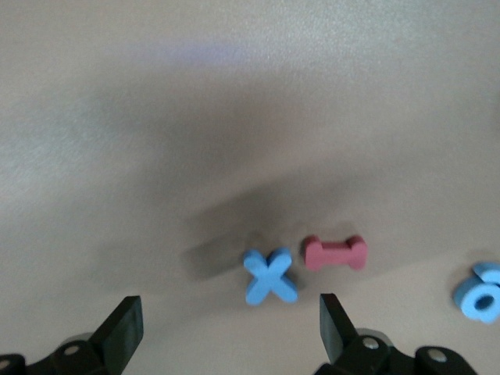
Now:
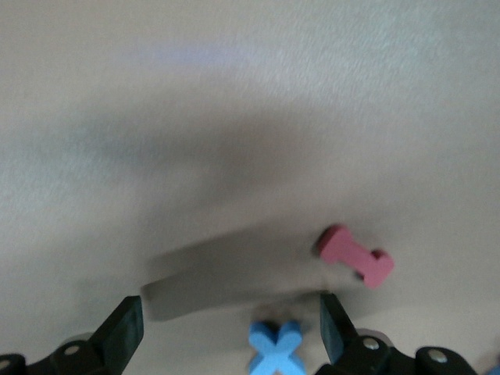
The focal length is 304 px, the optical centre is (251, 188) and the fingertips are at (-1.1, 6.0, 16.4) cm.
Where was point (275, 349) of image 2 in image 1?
[268, 272]
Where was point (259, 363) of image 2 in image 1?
[255, 284]
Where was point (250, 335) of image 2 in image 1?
[245, 260]
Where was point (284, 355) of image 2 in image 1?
[277, 276]
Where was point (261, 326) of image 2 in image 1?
[254, 253]
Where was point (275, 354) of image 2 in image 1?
[268, 275]
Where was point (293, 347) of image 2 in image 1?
[284, 268]
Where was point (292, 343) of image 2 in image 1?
[283, 265]
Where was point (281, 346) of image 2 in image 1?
[273, 268]
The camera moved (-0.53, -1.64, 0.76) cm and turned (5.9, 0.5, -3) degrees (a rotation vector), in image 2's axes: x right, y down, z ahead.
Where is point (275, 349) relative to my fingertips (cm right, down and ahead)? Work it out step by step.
In image 1: (268, 272)
Lens distortion: small
Without the rotation = (268, 272) rotated by (-5.9, -0.5, 3) degrees = (260, 307)
Parallax in y = 307 - 349 = -42 px
Pixels from centre = 307 - 188 = 119 px
Depth = (focal length * move down - pixels from centre * move ahead) / parallax = (304 * (-1.64) - 119 * 0.76) / (-42) = (-498.56 - 90.44) / (-42) = -589 / (-42) = 14.0 cm
Right of the camera = (x - centre x) * depth / focal length = (275 - 251) * 14.0 / 304 = 1.1 cm
Down from the camera = (y - centre y) * depth / focal length = (349 - 188) * 14.0 / 304 = 7.4 cm
Offset = (right, down, depth) - fingertips = (1.1, 7.4, 14.0) - (-1.1, 6.0, 16.4) = (2.2, 1.4, -2.4) cm
Between the fingers? maybe
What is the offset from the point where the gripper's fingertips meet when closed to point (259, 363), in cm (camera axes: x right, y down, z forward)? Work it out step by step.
In image 1: (255, 284)
Lens distortion: small
Without the rotation = (255, 284) rotated by (-5.9, -0.5, 3) degrees = (246, 320)
Parallax in y = 320 - 363 = -43 px
Pixels from centre = 320 - 188 = 132 px
Depth = (focal length * move down - pixels from centre * move ahead) / parallax = (304 * (-1.64) - 132 * 0.76) / (-43) = (-498.56 - 100.32) / (-43) = -598.88 / (-43) = 13.9 cm
Right of the camera = (x - centre x) * depth / focal length = (259 - 251) * 13.9 / 304 = 0.4 cm
Down from the camera = (y - centre y) * depth / focal length = (363 - 188) * 13.9 / 304 = 8.0 cm
Offset = (right, down, depth) - fingertips = (0.4, 8.0, 13.9) - (-1.1, 6.0, 16.4) = (1.5, 2.0, -2.5) cm
Between the fingers? no
